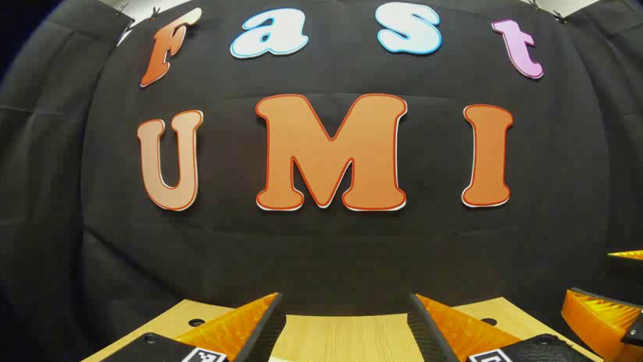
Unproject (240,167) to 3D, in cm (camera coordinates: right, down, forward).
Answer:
(-22.3, -4.2, 65.6)

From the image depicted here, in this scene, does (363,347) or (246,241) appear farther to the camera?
(246,241)

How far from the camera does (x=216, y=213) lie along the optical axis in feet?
2.200

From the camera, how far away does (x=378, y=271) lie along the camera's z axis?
643 millimetres

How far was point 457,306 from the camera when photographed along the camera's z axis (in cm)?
60.8

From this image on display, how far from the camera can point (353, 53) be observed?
24.50 inches

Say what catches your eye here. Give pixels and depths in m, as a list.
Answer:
- wooden bench (357, 349): 0.497 m
- black cloth wall (349, 240): 0.647 m

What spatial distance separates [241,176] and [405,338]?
26.56 inches

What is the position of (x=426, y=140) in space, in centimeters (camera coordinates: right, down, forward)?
(28.0, -12.6, 61.7)

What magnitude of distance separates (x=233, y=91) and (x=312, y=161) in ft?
1.102

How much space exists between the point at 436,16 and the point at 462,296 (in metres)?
1.050

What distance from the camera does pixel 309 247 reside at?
65.6cm

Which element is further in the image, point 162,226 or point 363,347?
point 162,226

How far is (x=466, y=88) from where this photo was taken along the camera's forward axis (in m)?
0.600

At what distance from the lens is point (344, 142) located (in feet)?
2.058

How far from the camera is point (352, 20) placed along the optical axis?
2.034ft

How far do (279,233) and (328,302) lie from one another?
0.911 ft
